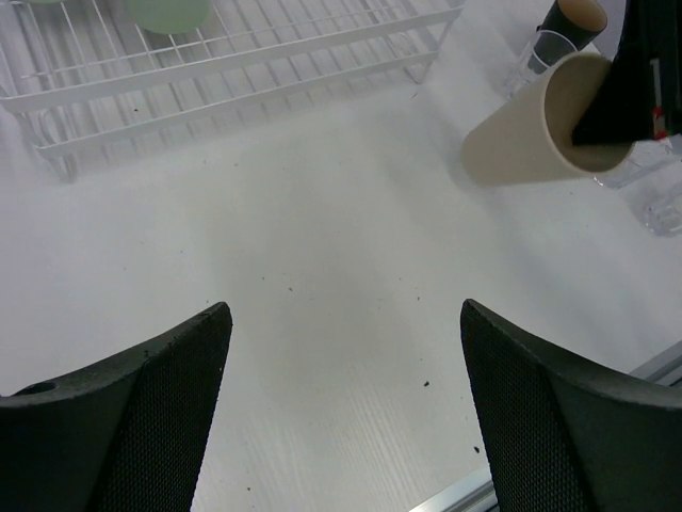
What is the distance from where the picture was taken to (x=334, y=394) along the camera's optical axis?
0.35 metres

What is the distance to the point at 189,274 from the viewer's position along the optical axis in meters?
0.36

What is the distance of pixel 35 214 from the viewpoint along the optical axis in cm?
35.3

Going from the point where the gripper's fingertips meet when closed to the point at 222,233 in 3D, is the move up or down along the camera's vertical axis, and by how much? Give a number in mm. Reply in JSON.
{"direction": "up", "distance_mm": 41}

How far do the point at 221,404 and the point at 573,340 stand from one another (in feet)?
1.13

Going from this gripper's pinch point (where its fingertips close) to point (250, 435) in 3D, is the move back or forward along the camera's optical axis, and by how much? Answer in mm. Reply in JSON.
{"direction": "forward", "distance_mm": 178}

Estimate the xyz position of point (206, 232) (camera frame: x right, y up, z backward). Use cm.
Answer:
(-12.9, 2.4, -38.0)

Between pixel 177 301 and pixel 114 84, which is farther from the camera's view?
pixel 177 301

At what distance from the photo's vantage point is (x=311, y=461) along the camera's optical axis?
33.0cm

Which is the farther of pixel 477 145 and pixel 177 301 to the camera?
pixel 477 145

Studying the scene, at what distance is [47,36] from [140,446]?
1.630ft

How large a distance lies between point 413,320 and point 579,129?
21.2 cm

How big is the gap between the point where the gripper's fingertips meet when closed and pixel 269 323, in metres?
0.23

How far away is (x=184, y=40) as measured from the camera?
453 millimetres

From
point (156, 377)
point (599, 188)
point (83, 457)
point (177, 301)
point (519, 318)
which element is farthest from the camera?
point (599, 188)

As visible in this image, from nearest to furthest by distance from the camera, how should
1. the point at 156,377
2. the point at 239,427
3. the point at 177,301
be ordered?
1. the point at 156,377
2. the point at 239,427
3. the point at 177,301

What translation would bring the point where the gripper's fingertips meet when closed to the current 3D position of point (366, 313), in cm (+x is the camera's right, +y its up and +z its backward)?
(1.9, -3.2, -23.6)

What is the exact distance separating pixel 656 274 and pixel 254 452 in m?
0.48

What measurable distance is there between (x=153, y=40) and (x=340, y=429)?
0.44 m

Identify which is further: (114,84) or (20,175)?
(20,175)

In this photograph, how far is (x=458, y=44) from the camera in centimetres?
54.7

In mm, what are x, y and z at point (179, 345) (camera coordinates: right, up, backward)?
(-43, -22, -106)

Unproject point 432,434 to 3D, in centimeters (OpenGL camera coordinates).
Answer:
(7.3, -15.2, -35.8)

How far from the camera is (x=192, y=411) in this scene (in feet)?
0.37

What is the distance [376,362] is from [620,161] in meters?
0.25

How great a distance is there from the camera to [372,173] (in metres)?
0.44

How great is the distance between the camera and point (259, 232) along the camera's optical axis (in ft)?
1.28
